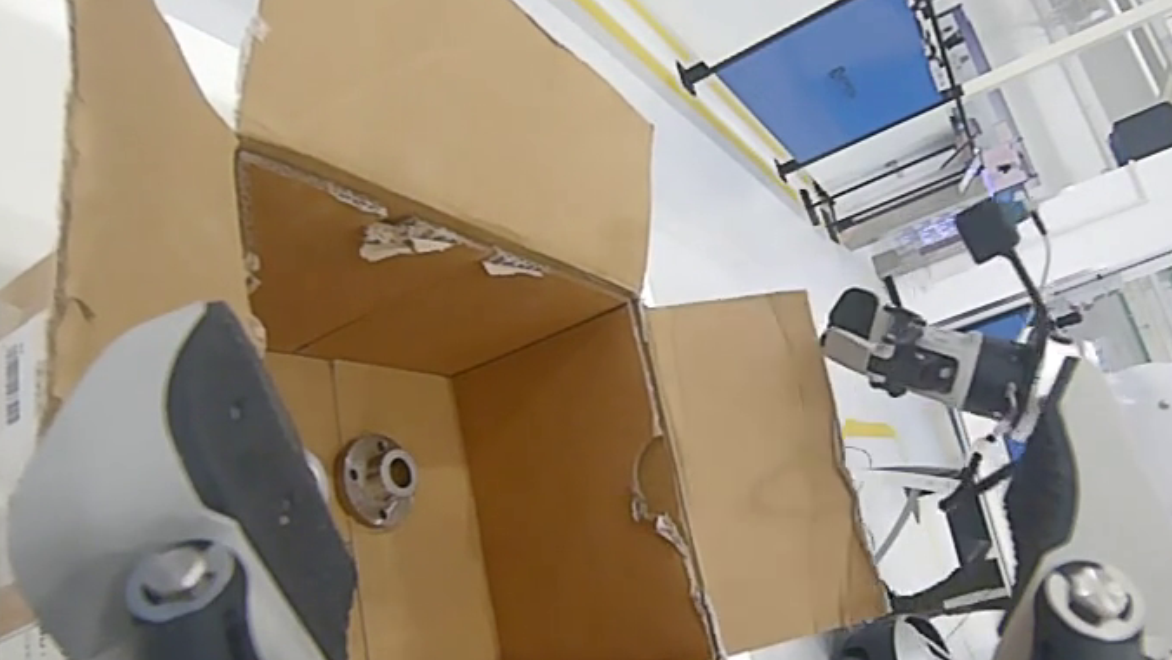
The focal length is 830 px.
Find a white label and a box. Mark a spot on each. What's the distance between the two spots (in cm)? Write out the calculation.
White label: pixel (16, 363), depth ≈ 34.1 cm
Box: pixel (424, 204), depth ≈ 37.0 cm
Gap across the image ≈ 18.3 cm
Depth gap = 37.0 − 34.1 = 2.9 cm
Straight-line distance = √(gap across the image² + depth gap²) = √(18.3² + 2.9²) = 18.5 cm
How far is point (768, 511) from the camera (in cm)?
57.0
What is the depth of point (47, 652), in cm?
29.6
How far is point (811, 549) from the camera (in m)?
0.584
